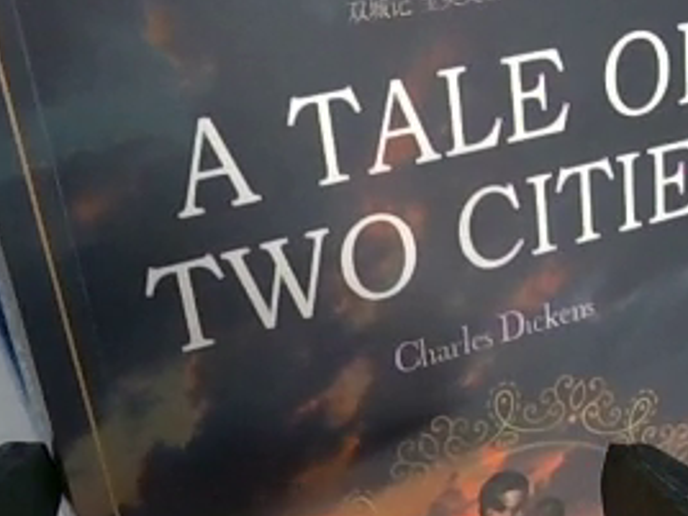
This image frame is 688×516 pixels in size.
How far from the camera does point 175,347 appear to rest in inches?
5.52

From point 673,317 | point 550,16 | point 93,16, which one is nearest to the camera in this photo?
point 93,16

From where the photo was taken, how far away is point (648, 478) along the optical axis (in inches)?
4.92

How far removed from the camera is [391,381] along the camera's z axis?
15.4 cm

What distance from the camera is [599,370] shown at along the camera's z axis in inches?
6.67

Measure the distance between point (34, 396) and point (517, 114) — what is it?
0.08 meters

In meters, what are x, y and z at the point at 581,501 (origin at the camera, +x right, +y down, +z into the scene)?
(0.042, 0.043, 0.175)

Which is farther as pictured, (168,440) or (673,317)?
(673,317)

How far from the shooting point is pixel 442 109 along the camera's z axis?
5.81 inches

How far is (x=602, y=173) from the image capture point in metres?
0.16

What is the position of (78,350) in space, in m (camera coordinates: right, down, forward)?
(-0.036, 0.013, 0.135)

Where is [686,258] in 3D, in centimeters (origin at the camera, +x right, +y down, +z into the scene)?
(5.9, 0.0, 17.2)

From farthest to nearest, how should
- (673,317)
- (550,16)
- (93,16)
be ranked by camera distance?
1. (673,317)
2. (550,16)
3. (93,16)

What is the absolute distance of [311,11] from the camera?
0.14 metres

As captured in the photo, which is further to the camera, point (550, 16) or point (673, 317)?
point (673, 317)

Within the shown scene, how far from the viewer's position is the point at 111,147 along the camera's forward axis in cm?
13.2

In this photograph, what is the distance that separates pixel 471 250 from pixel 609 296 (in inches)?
1.13

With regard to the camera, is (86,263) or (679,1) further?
(679,1)

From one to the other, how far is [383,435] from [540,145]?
0.166 feet

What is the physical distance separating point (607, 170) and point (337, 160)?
0.05 m

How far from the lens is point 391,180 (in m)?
0.15

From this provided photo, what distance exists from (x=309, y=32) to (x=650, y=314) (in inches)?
3.05
